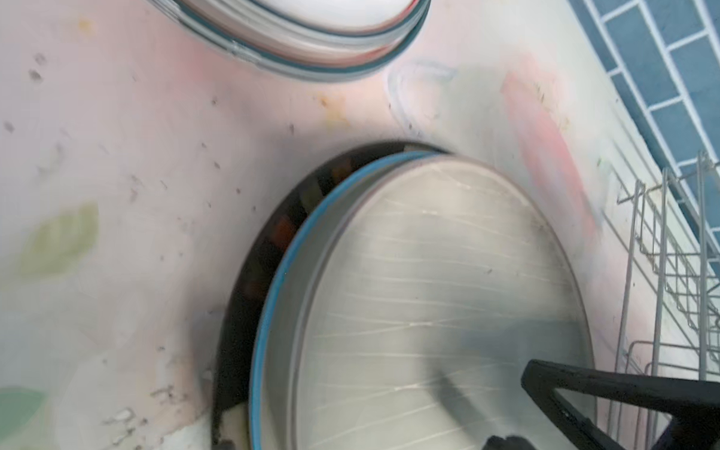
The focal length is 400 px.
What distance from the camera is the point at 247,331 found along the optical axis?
0.148 meters

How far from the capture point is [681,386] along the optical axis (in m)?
0.144

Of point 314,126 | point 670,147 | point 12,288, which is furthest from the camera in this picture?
point 670,147

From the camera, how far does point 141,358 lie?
0.485 ft

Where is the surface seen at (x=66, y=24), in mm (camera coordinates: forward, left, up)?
(151, 108, 69)

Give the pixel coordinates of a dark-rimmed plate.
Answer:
(245,267)

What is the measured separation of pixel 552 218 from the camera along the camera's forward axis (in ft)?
1.087

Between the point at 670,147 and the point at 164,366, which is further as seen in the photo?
the point at 670,147

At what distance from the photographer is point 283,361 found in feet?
0.439

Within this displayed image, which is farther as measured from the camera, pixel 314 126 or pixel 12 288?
pixel 314 126

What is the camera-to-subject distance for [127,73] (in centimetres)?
16.0

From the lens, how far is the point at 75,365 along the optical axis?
13.7cm

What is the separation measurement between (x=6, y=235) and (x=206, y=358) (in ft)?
0.249

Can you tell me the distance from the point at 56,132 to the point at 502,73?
0.296m

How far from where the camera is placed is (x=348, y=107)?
0.224 metres

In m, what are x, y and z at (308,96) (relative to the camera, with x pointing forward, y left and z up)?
(0.209, 0.027, 0.062)

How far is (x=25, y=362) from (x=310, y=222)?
0.330ft

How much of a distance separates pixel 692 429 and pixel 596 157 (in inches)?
12.39
